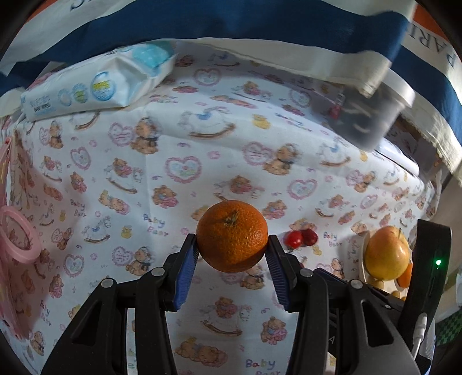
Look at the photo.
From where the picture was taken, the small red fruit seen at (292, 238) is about 21.8cm away.
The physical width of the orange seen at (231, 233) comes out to 4.5cm.
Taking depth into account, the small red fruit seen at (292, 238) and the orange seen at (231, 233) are 14.6cm apart.
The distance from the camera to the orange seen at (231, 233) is 10.2cm.
